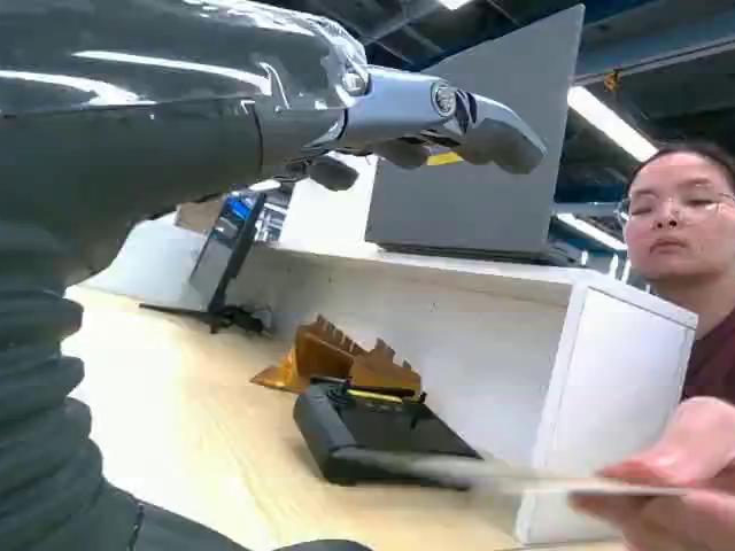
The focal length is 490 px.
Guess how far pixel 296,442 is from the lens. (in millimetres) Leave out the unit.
535
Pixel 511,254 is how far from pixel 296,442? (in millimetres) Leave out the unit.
310
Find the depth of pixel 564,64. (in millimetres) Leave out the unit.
493
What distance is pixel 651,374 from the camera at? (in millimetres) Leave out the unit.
469
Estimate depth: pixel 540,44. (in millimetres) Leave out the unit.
525
